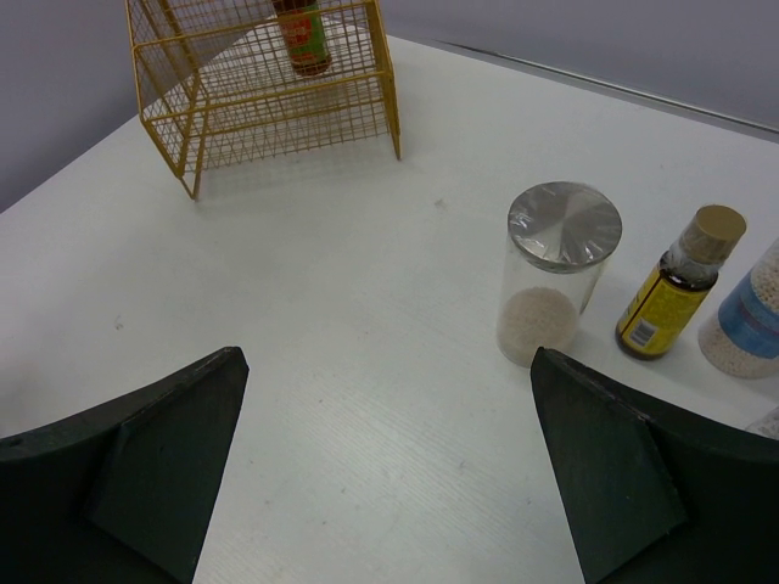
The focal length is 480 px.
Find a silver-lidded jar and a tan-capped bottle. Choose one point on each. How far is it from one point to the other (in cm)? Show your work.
Silver-lidded jar: at (554, 274), depth: about 29.0 cm
Tan-capped bottle: at (678, 286), depth: about 31.5 cm
Offset across the image: about 9.2 cm
Depth offset = 31.5 - 29.0 = 2.5 cm
Distance = sqrt(offset across the image^2 + depth offset^2) = sqrt(9.2^2 + 2.5^2) = 9.5 cm
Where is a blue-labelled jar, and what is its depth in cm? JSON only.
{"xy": [745, 319], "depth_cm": 33.5}
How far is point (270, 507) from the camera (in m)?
0.365
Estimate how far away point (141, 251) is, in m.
0.534
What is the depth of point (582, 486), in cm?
10.9
